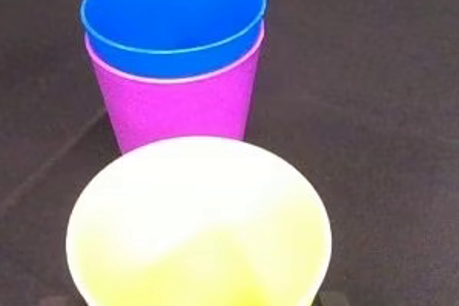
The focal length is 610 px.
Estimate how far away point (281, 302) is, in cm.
17.3
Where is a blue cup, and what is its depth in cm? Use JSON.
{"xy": [172, 17], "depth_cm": 24.3}
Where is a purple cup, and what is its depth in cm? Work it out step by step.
Location: (149, 109)
Edge pixels: (102, 94), (252, 84)
Apparent size = sqrt((252 - 102)^2 + (94 - 84)^2) = 150 px
Real size ≈ 5.4 cm
Depth = focal length * real size / apparent size = 610 * 5.4 / 150 = 22.0 cm
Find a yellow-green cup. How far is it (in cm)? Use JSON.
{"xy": [200, 236], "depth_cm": 18.1}
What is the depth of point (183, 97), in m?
0.20
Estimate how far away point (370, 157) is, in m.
0.27
